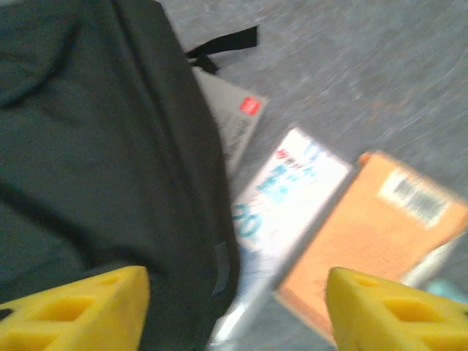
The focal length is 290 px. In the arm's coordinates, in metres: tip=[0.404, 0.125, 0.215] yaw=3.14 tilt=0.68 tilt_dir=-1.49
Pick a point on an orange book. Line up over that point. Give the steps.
Orange book: at (365, 234)
Spot straight below the gripper: (250, 253)
Offset right in the picture ≈ 0.111 m
Offset up in the picture ≈ 0.018 m
Picture right, in the arm's axes = (cos(yaw), sin(yaw)) = (cos(3.14), sin(3.14)) = (-1.000, 0.002)
Picture up, in the arm's axes = (-sin(yaw), cos(yaw)) = (-0.002, -1.000)
Move = offset right · picture right + offset up · picture up = 0.111 · (-1.000, 0.002) + 0.018 · (-0.002, -1.000) = (-0.111, -0.018) m
New position = tip + move = (0.404, 0.125) + (-0.111, -0.018) = (0.293, 0.107) m
Length of the move = √((-0.111)² + (-0.018)²) = 0.112 m
Lined up before moving (within 0.02 m)? 0.112 ≥ 0.02, so no
